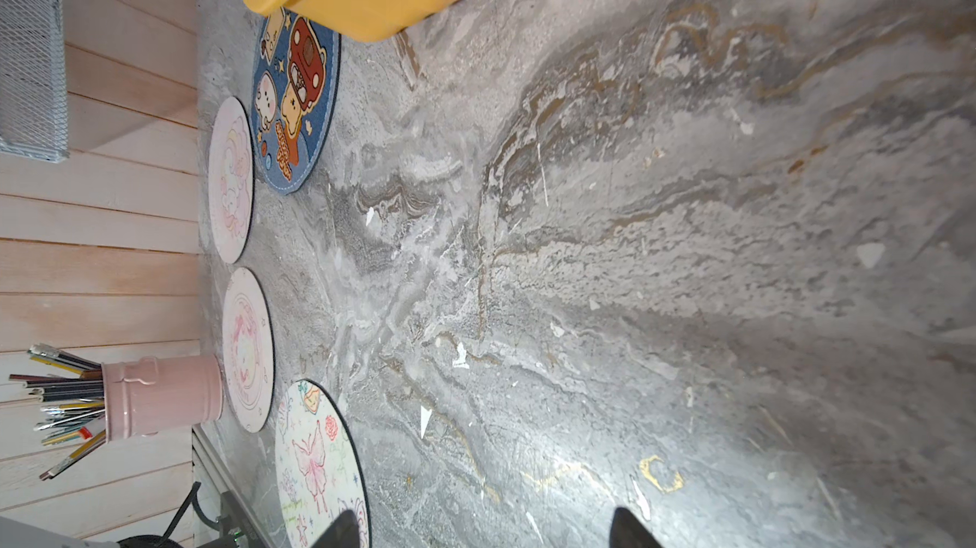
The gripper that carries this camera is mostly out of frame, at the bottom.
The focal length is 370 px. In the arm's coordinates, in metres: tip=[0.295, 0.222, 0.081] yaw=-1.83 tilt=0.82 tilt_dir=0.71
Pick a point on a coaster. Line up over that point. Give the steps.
Coaster: pixel (317, 466)
Going straight down, the gripper lands at: (607, 453)
Gap right in the image ≈ -0.265 m
Gap up in the image ≈ -0.077 m
Image right, in the arm's axes = (cos(yaw), sin(yaw)) = (cos(-1.83), sin(-1.83)) = (-0.256, -0.967)
Image up, in the arm's axes = (-sin(yaw), cos(yaw)) = (0.967, -0.256)
Move = gap right × image right + gap up × image up = -0.265 × (-0.256, -0.967) + (-0.077) × (0.967, -0.256) = (-0.007, 0.276) m
Target = tip + move = (0.295, 0.222) + (-0.007, 0.276) = (0.288, 0.498) m
Distance to move = √((-0.007)² + 0.276²) = 0.276 m
Already lined up (within 0.02 m)? 0.276 ≥ 0.02, so no
